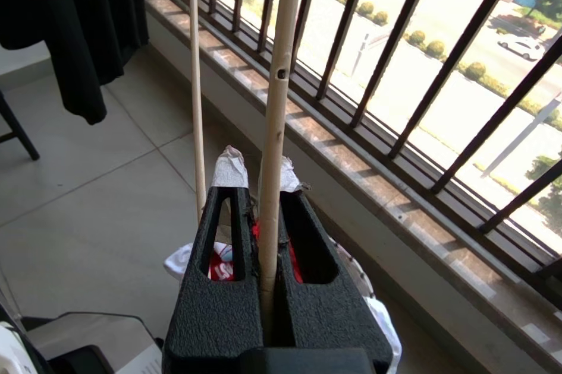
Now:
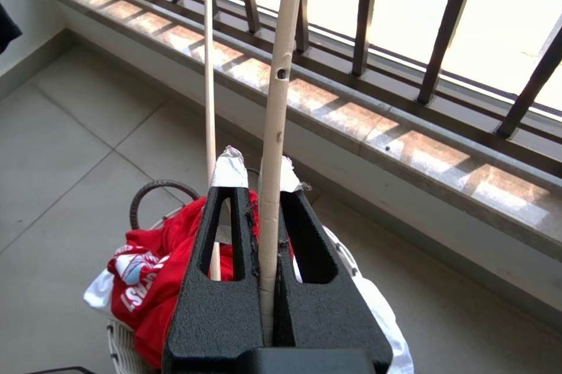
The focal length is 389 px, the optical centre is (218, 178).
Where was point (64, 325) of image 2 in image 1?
[89, 285]
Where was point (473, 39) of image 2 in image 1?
[481, 162]
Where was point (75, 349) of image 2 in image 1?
[97, 308]
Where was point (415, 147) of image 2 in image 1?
[417, 221]
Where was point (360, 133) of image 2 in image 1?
[382, 200]
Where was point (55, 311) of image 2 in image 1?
[82, 272]
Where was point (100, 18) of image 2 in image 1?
[183, 38]
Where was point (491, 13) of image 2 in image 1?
[498, 150]
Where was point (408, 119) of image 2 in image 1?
[417, 200]
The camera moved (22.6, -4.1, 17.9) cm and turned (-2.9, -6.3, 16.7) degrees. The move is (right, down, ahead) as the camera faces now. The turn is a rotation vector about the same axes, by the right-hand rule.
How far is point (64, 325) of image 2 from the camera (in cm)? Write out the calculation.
Same point in image 1: (89, 285)
Lens distortion: small
Corrected for the turn = (89, 285) rotated by (2.9, 6.3, -16.7) degrees = (167, 287)
Shift in x = 167 - 64 = 103 px
Pixels from centre = 167 - 218 = -51 px
Depth = (focal length * move right - pixels from centre * move ahead) / shift = (389 * 22.6 - (-51) * 17.9) / 103 = (8791.4 - (-912.9)) / 103 = 9704.3 / 103 = 94.2 cm
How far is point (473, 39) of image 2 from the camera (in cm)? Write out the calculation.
Same point in image 1: (481, 162)
Lens distortion: small
Corrected for the turn = (481, 162) rotated by (2.9, 6.3, -16.7) degrees = (530, 52)
Shift in x = 530 - 473 = 57 px
Pixels from centre = 530 - 218 = 312 px
Depth = (focal length * move right - pixels from centre * move ahead) / shift = (389 * 22.6 - 312 * 17.9) / 57 = (8791.4 - 5584.8) / 57 = 3206.6 / 57 = 56.3 cm
